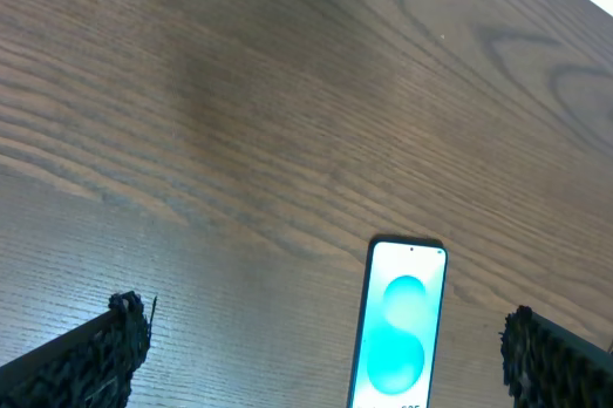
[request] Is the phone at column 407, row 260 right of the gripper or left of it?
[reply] Right
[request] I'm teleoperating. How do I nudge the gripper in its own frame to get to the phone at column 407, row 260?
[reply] Right by 7.0 cm, down by 11.8 cm, forward by 19.6 cm
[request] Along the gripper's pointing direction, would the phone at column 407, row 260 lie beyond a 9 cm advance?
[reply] Yes
